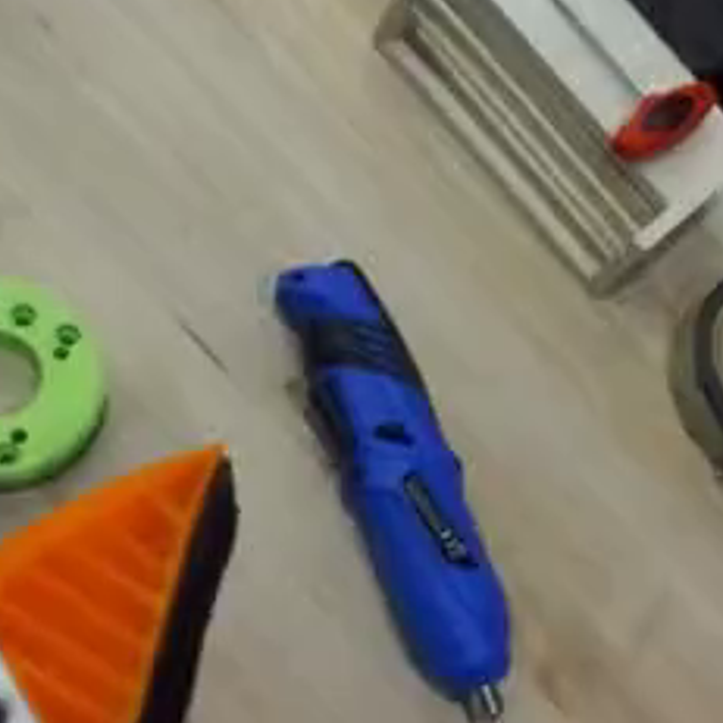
From the image, the width of the blue screwdriver is estimated at 5 cm.
The camera is separated from the blue screwdriver by 50 cm.
The object referred to as the blue screwdriver is roughly 21 cm long.
